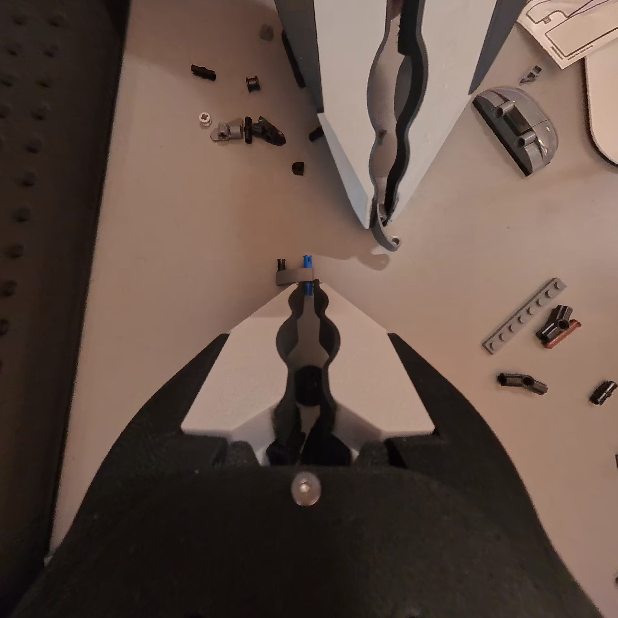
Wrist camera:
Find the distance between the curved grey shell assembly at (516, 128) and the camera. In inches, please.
Looks like 6.5 inches.
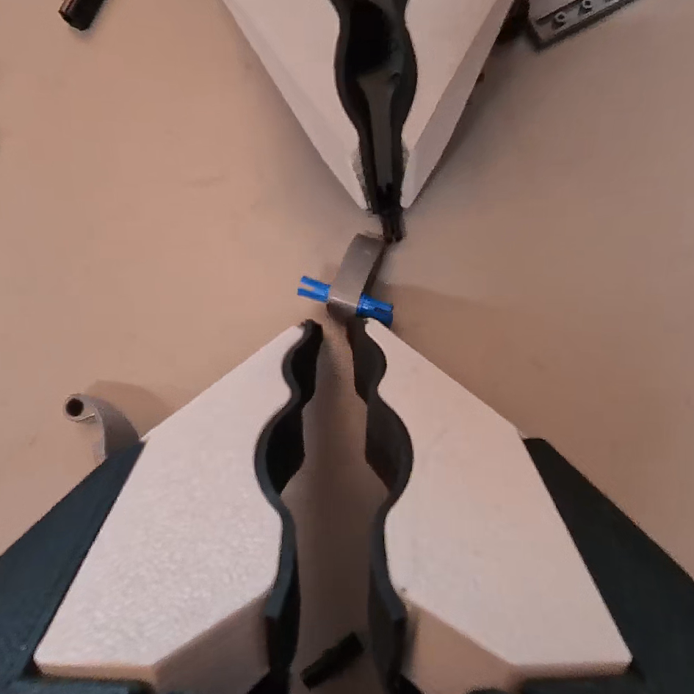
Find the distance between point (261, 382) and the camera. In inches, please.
Looks like 4.3 inches.
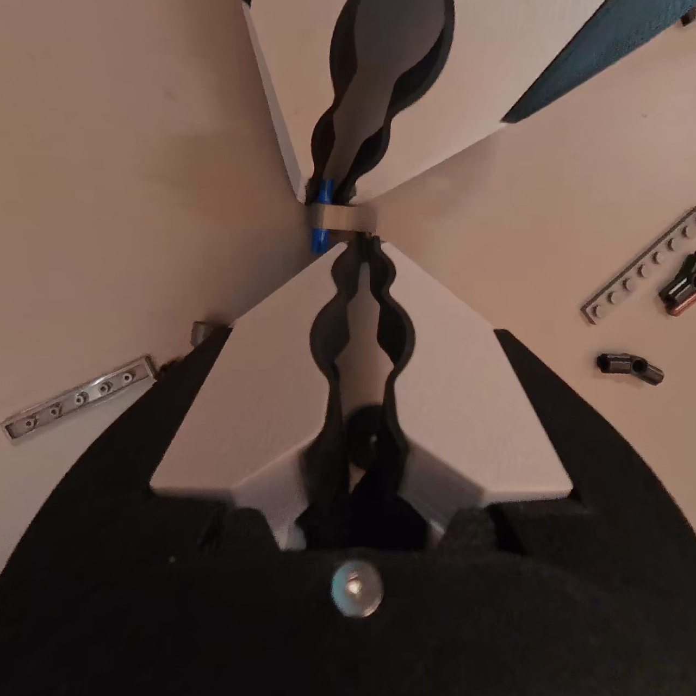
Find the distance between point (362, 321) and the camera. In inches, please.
Looks like 6.2 inches.
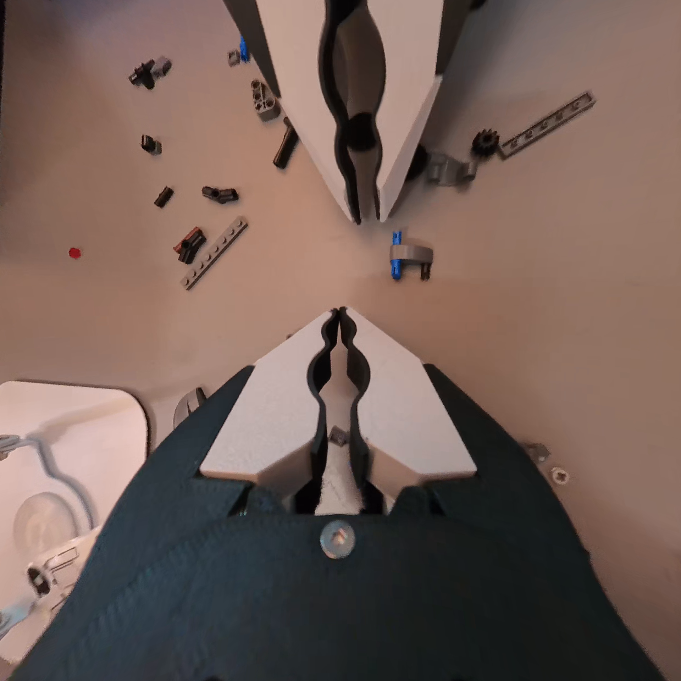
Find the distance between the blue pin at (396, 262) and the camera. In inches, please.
Looks like 6.2 inches.
